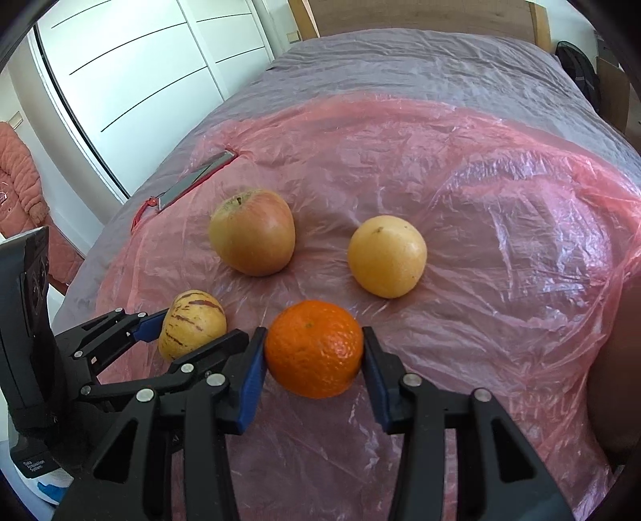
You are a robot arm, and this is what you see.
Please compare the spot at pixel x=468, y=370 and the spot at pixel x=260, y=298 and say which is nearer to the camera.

spot at pixel x=468, y=370

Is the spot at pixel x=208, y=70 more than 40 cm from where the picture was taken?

Yes

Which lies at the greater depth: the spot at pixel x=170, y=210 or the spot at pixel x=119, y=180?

spot at pixel x=119, y=180

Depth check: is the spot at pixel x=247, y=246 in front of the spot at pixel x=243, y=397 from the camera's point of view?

No

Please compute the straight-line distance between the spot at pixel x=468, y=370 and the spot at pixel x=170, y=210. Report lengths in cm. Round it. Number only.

38

